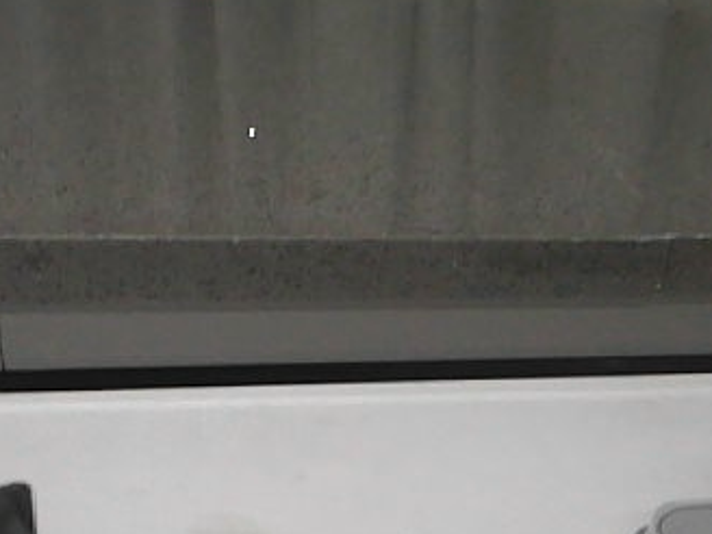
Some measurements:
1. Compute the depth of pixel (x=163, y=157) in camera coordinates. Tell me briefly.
About 0.664 m from the camera.
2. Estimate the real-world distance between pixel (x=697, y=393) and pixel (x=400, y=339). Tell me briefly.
0.185 m
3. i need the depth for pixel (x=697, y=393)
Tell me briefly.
Roughly 0.637 m from the viewpoint.
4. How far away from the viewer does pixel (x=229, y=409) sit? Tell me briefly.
The depth is 0.595 m.
